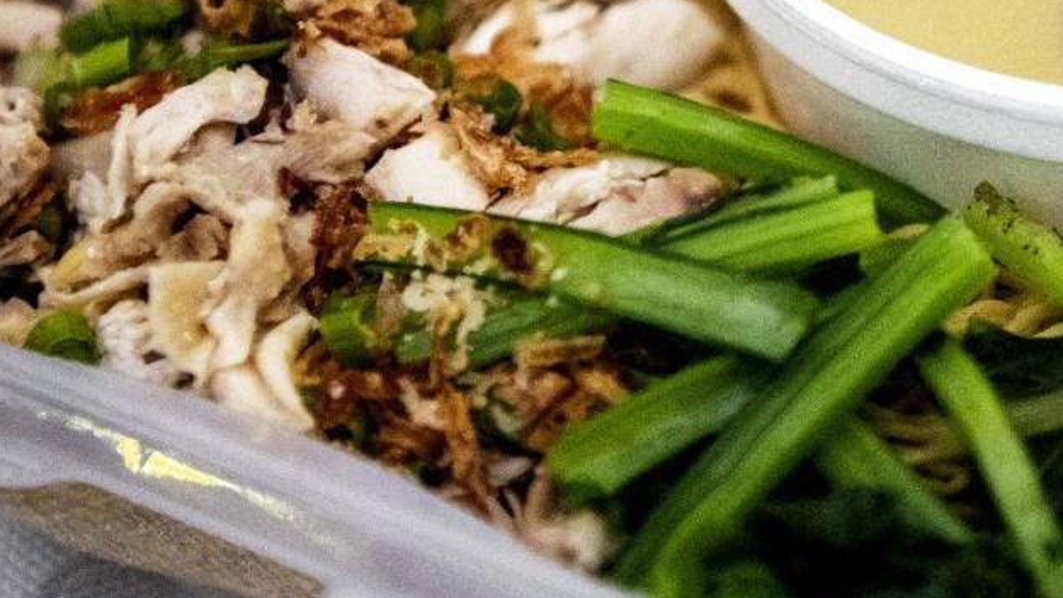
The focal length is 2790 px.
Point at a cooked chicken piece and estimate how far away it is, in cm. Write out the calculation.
Pixel: (616, 38)
Edge pixels: (465, 36), (720, 41)
Apparent size = sqrt((720 - 465)**2 + (41 - 36)**2) = 255 px
Physical size ~ 3.0 cm
Distance = focal length * physical size / apparent size = 2790 * 3.0 / 255 = 32.8 cm
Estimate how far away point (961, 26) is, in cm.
31.2
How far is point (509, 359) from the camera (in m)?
0.277
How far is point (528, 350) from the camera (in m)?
0.276
